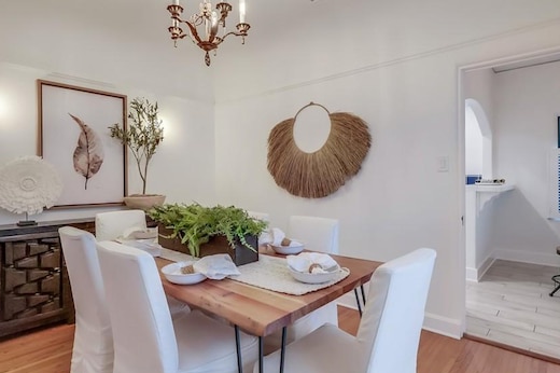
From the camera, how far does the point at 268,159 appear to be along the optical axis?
3.89 m

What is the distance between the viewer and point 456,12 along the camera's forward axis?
2.58 metres

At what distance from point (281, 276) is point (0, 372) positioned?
78.0 inches

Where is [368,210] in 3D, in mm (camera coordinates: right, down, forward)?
(812, 221, 3118)

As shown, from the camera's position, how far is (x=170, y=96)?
400 centimetres

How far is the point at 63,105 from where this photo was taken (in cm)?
312

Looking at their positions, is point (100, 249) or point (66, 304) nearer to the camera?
point (100, 249)

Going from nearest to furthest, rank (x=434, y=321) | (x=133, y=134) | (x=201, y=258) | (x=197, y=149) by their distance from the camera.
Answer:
1. (x=201, y=258)
2. (x=434, y=321)
3. (x=133, y=134)
4. (x=197, y=149)

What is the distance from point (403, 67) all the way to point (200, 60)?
254cm

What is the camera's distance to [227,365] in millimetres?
1461

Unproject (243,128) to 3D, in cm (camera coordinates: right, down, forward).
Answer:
(-45, -71, 419)

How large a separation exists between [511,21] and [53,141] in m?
3.78

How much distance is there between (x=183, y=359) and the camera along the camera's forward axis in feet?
4.62

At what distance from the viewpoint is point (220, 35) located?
3666mm

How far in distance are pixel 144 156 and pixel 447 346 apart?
3.33 metres

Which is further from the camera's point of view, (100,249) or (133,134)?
(133,134)

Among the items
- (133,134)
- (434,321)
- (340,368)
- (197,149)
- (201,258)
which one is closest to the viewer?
(340,368)

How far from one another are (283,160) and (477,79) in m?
2.83

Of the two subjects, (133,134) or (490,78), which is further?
(490,78)

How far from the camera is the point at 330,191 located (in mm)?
3315

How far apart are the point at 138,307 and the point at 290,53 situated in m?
3.11

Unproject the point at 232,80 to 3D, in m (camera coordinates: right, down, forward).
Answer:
(-0.61, -1.35, 4.31)

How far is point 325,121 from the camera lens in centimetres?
338
